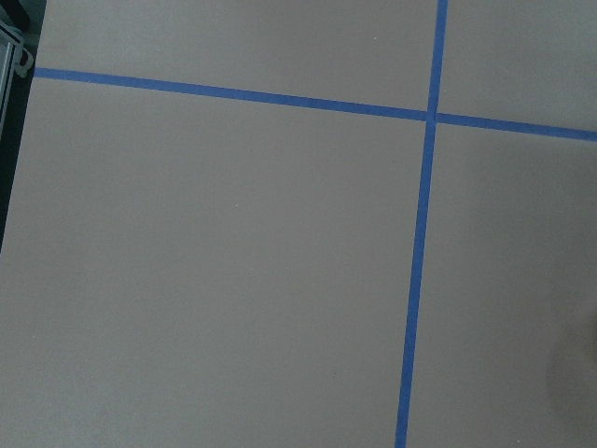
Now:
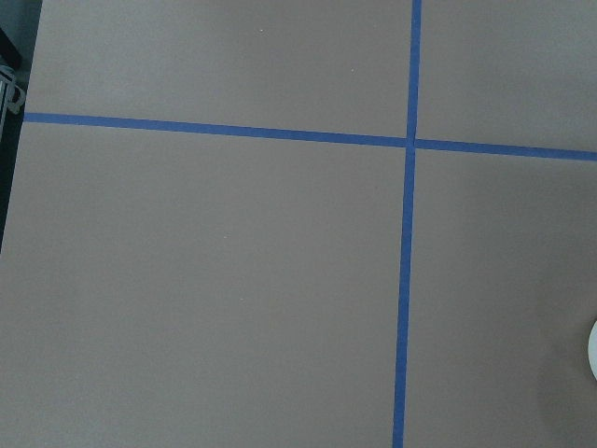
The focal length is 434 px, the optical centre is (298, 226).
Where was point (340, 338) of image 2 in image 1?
[349, 312]
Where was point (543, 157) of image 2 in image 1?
[566, 137]
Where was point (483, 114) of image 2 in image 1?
[508, 90]
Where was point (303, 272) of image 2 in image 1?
[314, 243]
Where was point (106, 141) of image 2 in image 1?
[118, 100]
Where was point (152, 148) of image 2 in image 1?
[165, 110]
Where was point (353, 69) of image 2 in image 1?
[375, 37]
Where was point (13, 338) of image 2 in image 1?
[19, 296]
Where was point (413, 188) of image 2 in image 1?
[431, 163]
